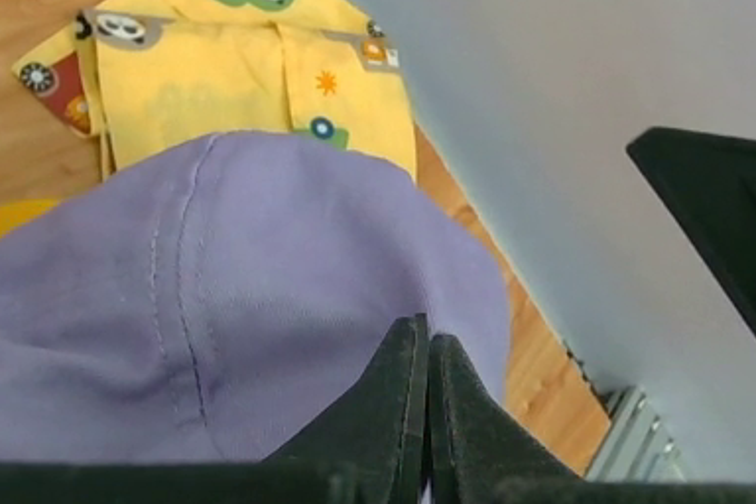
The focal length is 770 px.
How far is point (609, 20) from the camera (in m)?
0.628
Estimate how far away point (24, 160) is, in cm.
45.2
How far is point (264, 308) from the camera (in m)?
0.198
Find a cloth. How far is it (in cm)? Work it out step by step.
Pixel: (225, 40)
Edge pixels: (38, 46), (392, 46)
Size in pixels = 392 - 38 = 354 px
True size: about 26.6 cm
Depth = focal length * true size / size in pixels = 770 * 26.6 / 354 = 57.9 cm
